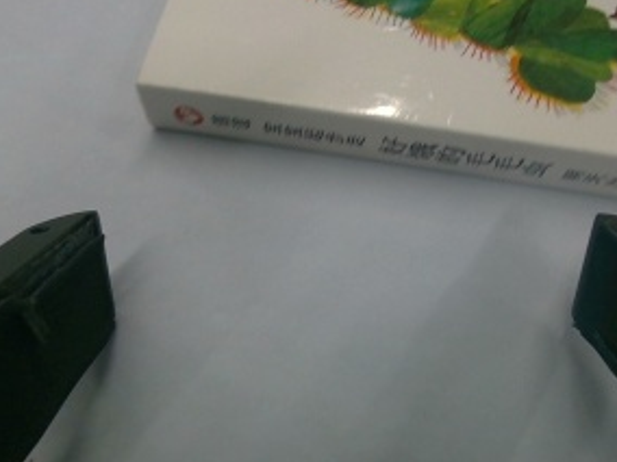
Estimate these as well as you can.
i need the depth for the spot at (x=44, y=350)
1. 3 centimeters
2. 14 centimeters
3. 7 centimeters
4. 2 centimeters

3

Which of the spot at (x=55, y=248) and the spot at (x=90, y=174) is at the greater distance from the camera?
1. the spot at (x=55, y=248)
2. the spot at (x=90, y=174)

2

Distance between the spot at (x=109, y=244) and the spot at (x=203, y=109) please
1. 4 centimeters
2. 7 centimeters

1

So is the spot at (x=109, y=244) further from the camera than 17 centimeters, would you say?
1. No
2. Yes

1

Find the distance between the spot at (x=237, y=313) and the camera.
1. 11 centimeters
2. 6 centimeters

1

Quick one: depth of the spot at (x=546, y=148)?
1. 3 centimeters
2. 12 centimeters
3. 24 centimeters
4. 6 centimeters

2

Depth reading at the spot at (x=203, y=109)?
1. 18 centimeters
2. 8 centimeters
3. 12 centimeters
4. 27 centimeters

3

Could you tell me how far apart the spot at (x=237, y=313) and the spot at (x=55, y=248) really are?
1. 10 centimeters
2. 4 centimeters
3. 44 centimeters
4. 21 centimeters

2

